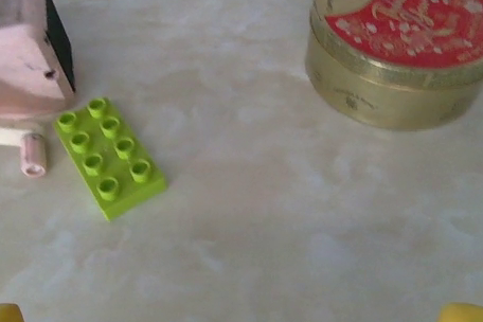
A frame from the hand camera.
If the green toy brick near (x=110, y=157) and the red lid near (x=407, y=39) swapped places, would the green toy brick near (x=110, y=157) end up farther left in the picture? no
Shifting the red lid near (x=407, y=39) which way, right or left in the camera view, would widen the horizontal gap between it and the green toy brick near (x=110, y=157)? right
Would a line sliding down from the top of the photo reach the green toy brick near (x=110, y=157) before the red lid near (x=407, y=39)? no
